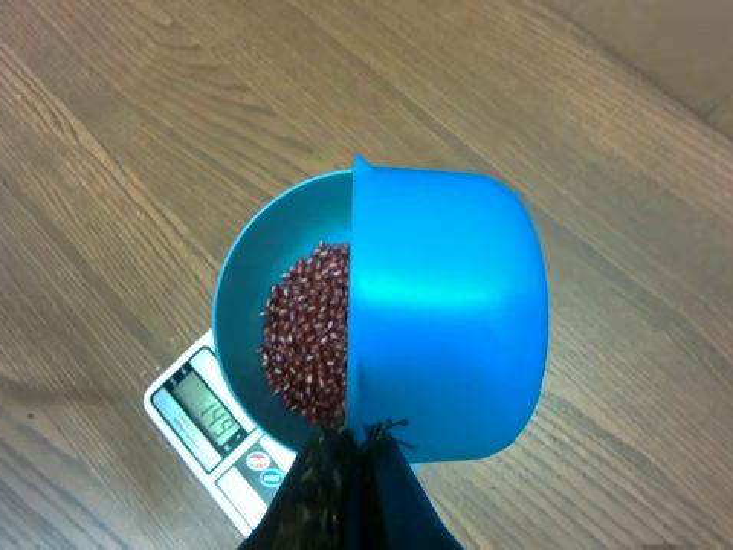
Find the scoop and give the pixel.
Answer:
(445, 312)

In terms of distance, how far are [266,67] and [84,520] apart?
0.38 m

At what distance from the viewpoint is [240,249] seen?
282mm

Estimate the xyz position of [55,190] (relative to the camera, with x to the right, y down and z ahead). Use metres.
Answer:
(-0.254, -0.069, 0.400)

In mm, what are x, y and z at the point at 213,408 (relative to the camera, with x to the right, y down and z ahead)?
(-105, 91, 337)

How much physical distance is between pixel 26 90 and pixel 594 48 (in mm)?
500

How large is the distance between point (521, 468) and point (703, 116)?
32.8 cm

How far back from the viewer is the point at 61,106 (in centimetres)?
42.1

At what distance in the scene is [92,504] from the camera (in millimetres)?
337

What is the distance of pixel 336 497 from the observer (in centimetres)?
6.6

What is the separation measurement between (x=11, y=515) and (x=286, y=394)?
0.22m

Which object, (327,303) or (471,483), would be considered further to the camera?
(471,483)

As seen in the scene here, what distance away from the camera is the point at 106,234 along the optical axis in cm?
38.9

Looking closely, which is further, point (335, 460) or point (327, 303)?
point (327, 303)

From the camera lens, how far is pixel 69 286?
0.38 metres

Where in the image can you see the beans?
(307,344)

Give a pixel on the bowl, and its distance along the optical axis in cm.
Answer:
(246,283), 29.9 cm

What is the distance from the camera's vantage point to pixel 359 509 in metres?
0.07

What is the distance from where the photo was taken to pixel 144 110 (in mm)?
419
